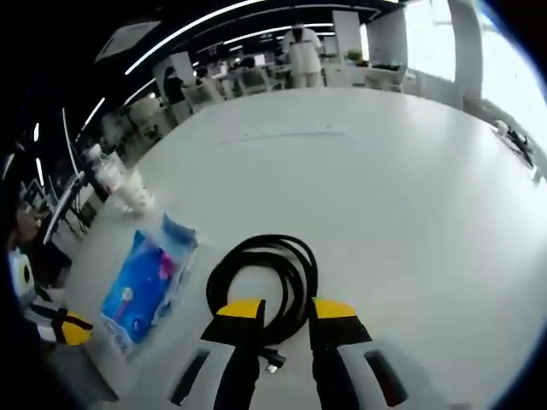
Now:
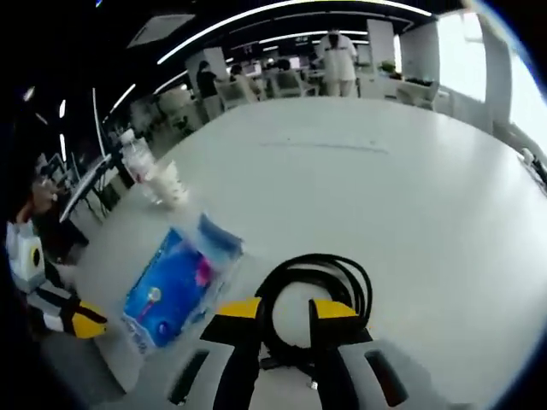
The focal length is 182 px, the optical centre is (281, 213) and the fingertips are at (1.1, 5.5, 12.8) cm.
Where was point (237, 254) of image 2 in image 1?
[192, 246]
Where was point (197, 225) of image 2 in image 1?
[161, 226]
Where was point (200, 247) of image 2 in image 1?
[162, 245]
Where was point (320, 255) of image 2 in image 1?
[270, 237]
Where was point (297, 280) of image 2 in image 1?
[251, 264]
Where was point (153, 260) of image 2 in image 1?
[124, 264]
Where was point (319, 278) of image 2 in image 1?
[270, 260]
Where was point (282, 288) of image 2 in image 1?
[236, 272]
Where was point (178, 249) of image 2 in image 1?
[143, 249]
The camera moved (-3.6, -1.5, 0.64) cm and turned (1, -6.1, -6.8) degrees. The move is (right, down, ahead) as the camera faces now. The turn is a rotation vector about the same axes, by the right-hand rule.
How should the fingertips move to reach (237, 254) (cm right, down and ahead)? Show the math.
Same point in image 1: (192, 246)
Lens distortion: too large to triangulate
Depth by eye ~ 18.8 cm
Right of the camera ~ -4.8 cm
Down from the camera ~ 4.4 cm
From the fingertips = (right, down, depth) - fingertips = (-4.8, 4.4, 18.8) - (1.1, 5.5, 12.8) = (-5.9, -1.1, 6.0) cm
Between the fingers? no
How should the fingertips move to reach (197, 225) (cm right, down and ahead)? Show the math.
Same point in image 1: (161, 226)
Lens distortion: too large to triangulate
Depth by eye ~ 24.1 cm
Right of the camera ~ -12.1 cm
Down from the camera ~ 1.7 cm
From the fingertips = (right, down, depth) - fingertips = (-12.1, 1.7, 24.1) - (1.1, 5.5, 12.8) = (-13.2, -3.8, 11.3) cm
Between the fingers? no
